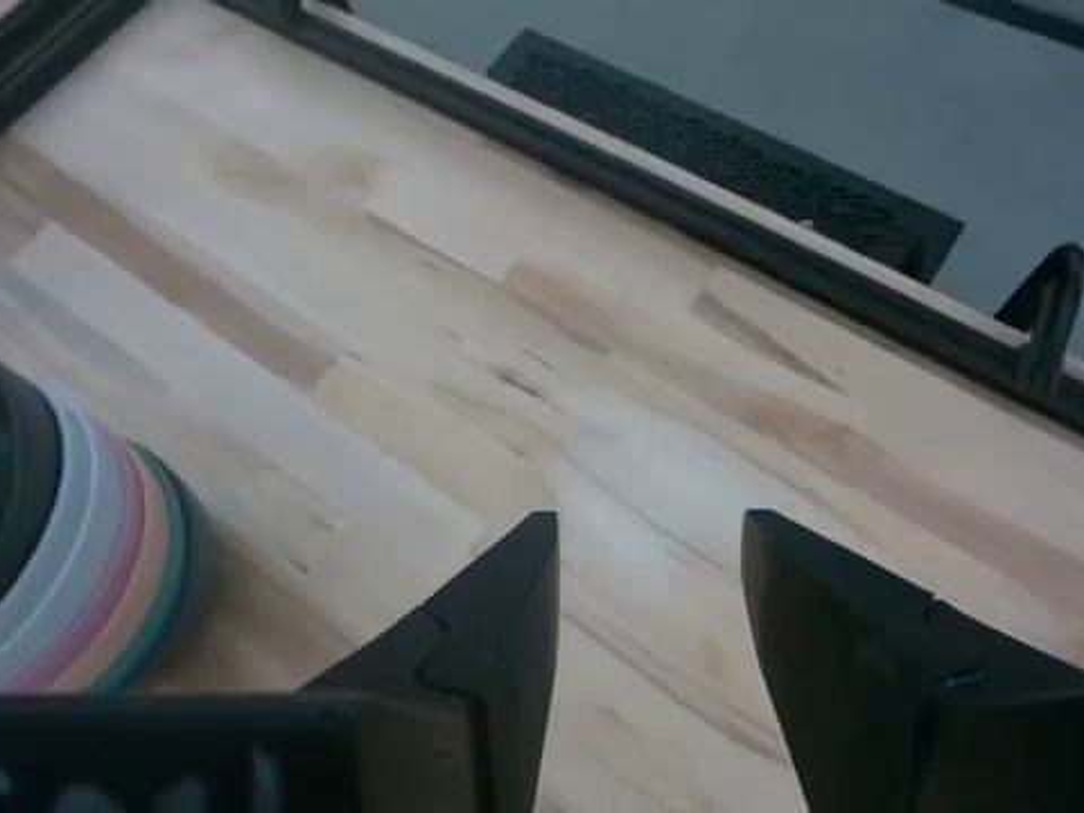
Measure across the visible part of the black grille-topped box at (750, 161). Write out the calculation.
Physical size ≈ 59.4 cm
Opposite edges: (509, 48), (946, 254)
Size in pixels = √((946 − 509)² + (254 − 48)²) = 483 px
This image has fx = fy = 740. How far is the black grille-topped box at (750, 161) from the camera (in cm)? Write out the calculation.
Depth = focal length × physical size / size in pixels = 740 × 59.4 / 483 = 91.0 cm
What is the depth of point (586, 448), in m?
0.440
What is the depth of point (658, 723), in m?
0.380
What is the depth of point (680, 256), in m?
0.483
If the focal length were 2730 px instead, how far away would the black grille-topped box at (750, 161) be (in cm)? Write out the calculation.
Depth = focal length × physical size / size in pixels = 2730 × 59.4 / 483 = 335.7 cm
